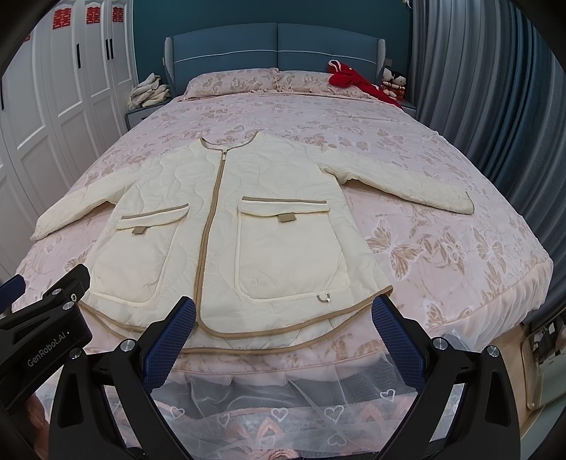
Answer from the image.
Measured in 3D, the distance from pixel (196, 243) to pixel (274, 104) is 105.4 centimeters.
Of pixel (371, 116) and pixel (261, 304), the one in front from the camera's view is pixel (261, 304).
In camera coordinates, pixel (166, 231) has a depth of 29.9 centimeters.
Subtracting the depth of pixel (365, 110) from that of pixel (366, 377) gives -88.6 centimeters.
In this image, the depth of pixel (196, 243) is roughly 28.8 centimeters.
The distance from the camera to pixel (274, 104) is 104.1 centimeters.
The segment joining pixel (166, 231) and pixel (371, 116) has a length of 120.3 centimeters.
